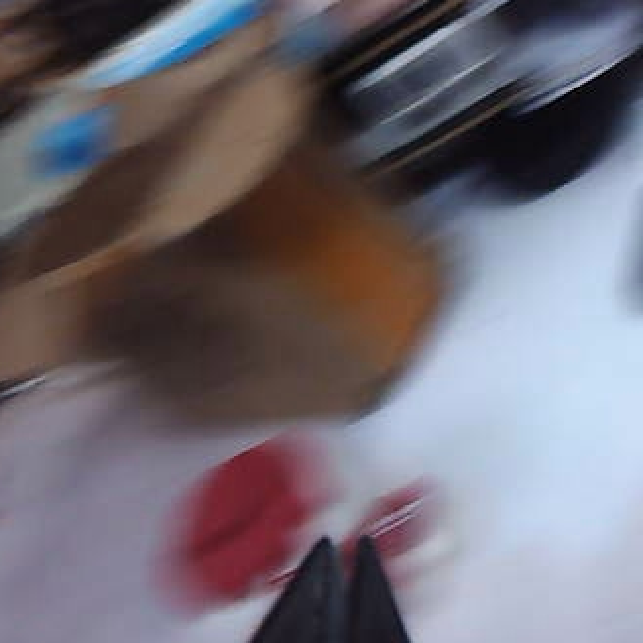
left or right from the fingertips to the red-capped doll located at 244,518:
left
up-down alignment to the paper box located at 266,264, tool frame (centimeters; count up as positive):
-14
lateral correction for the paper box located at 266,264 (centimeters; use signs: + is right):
-7
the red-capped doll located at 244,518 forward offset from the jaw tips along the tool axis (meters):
0.13
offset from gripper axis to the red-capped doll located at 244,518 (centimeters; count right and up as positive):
(-6, -16)
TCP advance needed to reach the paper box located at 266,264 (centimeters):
25
